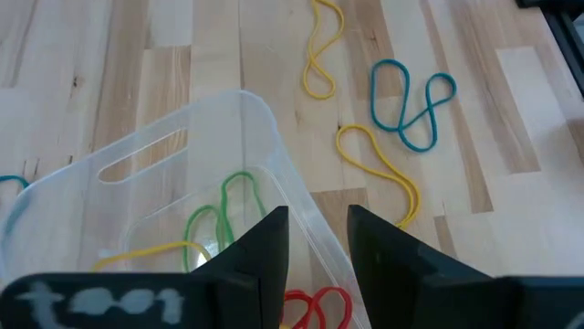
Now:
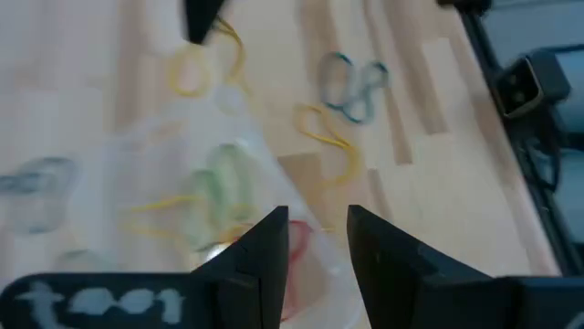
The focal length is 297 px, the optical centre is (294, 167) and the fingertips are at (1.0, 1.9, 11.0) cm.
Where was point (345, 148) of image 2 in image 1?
[402, 185]
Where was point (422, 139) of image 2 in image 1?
[505, 178]
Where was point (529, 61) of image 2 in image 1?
out of view
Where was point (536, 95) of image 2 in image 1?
out of view
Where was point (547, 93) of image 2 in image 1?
out of view
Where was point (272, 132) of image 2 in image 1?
[305, 158]
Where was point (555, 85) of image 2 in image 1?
out of view
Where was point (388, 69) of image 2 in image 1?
[456, 83]
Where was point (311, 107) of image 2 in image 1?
[357, 127]
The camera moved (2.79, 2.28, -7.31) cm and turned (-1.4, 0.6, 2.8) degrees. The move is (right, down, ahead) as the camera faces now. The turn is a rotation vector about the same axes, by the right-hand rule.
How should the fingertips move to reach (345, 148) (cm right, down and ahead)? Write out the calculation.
Match in image 1: (402, 185)
Lens distortion: small
Corrected for the turn = (402, 185) rotated by (1.4, -0.6, -2.8) degrees = (399, 172)
Shift in x = 399 - 345 = 54 px
Pixels from centre = 399 - 294 = 105 px
Depth = (focal length · move right - pixels from centre · move ahead) / shift = (297 · 2.79 - 105 · (-7.31)) / 54 = (828.63 - (-767.55)) / 54 = 1596.18 / 54 = 29.6 cm
Right of the camera = (x - centre x) · depth / focal length = (345 - 294) · 29.6 / 297 = 5.1 cm
Down from the camera = (y - centre y) · depth / focal length = (148 - 167) · 29.6 / 297 = -1.9 cm
From the fingertips = (right, down, depth) - fingertips = (5.1, -1.9, 29.6) - (1.0, 1.9, 11.0) = (4.1, -3.8, 18.6) cm
Between the fingers? no
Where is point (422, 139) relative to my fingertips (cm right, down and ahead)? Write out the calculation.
Match in image 1: (505, 178)
Lens distortion: small
Corrected for the turn = (505, 178) rotated by (1.4, -0.6, -2.8) degrees = (500, 161)
Shift in x = 500 - 422 = 78 px
Pixels from centre = 500 - 294 = 206 px
Depth = (focal length · move right - pixels from centre · move ahead) / shift = (297 · 2.79 - 206 · (-7.31)) / 78 = (828.63 - (-1505.86)) / 78 = 2334.49 / 78 = 29.9 cm
Right of the camera ≈ 13.1 cm
Down from the camera ≈ -2.9 cm
From the fingertips = (right, down, depth) - fingertips = (13.1, -2.9, 29.9) - (1.0, 1.9, 11.0) = (12.1, -4.8, 18.9) cm
Between the fingers? no
